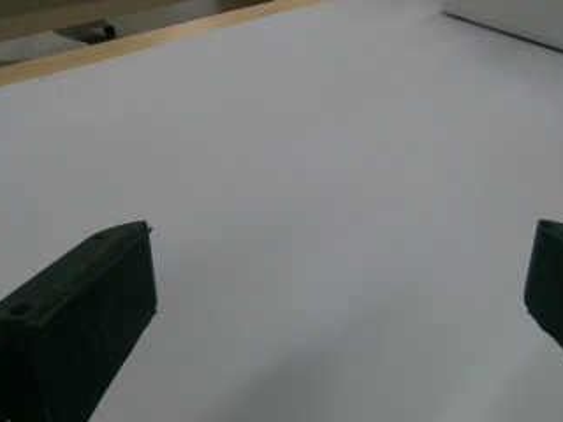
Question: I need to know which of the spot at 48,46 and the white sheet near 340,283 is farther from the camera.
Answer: the spot at 48,46

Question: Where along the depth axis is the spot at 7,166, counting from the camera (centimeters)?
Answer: 24.0 cm

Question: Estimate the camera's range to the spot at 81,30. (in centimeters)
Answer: 176.9 cm

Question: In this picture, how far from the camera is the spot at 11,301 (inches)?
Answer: 2.4 in

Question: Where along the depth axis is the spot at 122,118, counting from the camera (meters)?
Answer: 0.275 m

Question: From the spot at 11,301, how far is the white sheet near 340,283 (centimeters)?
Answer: 13.1 cm

